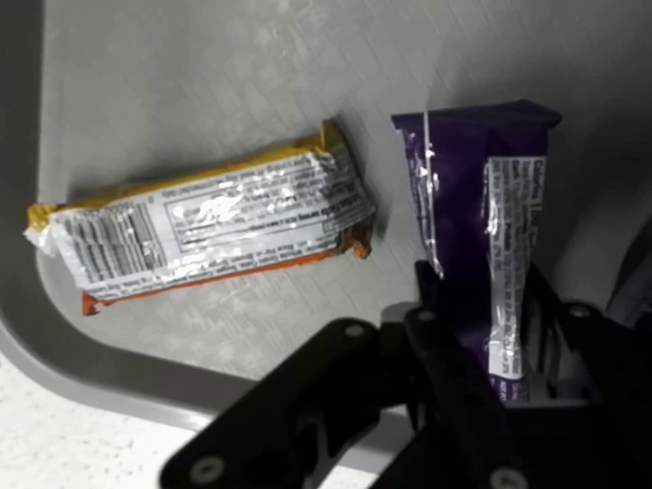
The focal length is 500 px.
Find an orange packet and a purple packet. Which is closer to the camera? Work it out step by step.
Orange packet: pixel (217, 221), depth: about 16.8 cm
Purple packet: pixel (462, 183), depth: about 14.0 cm
Depths: 14.0 < 16.8
Answer: purple packet
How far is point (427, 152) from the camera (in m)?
0.14
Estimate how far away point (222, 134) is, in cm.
18.7
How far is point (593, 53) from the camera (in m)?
0.17
